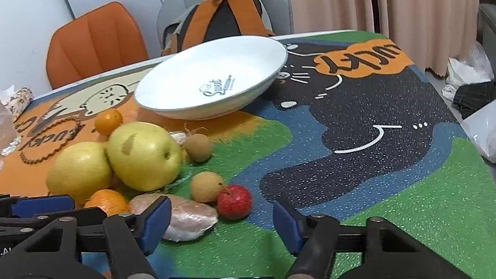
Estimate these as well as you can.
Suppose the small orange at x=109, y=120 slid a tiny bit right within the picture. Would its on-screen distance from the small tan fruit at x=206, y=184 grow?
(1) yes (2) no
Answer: 2
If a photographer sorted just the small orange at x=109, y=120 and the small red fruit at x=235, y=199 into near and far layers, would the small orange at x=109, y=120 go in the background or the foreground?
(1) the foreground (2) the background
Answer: 2
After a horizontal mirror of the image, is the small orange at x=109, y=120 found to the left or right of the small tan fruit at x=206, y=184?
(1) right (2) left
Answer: 1
